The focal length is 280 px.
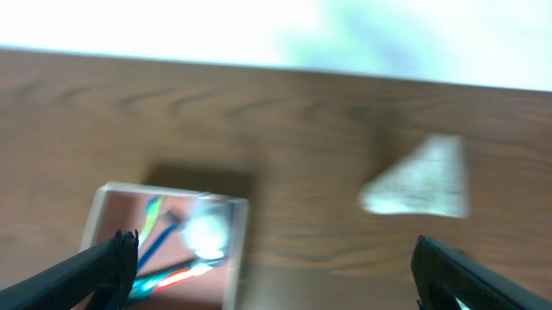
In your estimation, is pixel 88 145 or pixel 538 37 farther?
pixel 88 145

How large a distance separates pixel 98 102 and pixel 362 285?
54.8cm

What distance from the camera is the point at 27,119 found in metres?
0.499

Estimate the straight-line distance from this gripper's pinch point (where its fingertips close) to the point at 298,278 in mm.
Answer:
365

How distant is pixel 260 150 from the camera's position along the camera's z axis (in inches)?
18.98

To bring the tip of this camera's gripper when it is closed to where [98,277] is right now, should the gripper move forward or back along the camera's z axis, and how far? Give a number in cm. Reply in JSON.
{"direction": "back", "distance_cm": 2.1}

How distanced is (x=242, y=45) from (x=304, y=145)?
0.196 m

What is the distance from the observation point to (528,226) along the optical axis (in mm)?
441

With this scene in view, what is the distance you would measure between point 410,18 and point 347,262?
358mm

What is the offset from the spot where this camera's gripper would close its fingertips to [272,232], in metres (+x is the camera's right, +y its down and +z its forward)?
(0.000, 0.089, 0.348)

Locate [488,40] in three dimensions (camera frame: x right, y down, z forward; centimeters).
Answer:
(30.0, -15.7, 38.6)

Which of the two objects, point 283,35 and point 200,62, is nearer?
point 283,35

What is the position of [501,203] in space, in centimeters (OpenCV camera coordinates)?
(37.2, 8.2, 45.1)

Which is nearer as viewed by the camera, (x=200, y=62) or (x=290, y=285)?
(x=290, y=285)

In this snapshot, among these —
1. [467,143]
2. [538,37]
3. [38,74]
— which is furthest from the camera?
[38,74]

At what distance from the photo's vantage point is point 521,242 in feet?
1.424

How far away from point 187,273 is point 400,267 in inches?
12.72

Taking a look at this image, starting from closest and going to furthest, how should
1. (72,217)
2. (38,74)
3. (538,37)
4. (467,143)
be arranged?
1. (538,37)
2. (72,217)
3. (467,143)
4. (38,74)

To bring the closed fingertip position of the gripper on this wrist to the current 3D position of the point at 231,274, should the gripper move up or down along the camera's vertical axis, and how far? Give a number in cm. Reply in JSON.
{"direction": "down", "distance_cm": 11.4}

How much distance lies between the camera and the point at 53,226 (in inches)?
17.52

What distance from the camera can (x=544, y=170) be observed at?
0.467 metres

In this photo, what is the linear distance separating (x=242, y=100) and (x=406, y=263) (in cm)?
38.1

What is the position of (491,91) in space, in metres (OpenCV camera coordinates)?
(0.399, -0.114, 0.508)

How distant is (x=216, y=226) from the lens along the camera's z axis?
1.037 feet

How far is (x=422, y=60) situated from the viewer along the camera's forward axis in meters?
0.439

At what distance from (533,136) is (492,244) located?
0.211 m

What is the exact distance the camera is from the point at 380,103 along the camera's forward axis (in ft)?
1.653
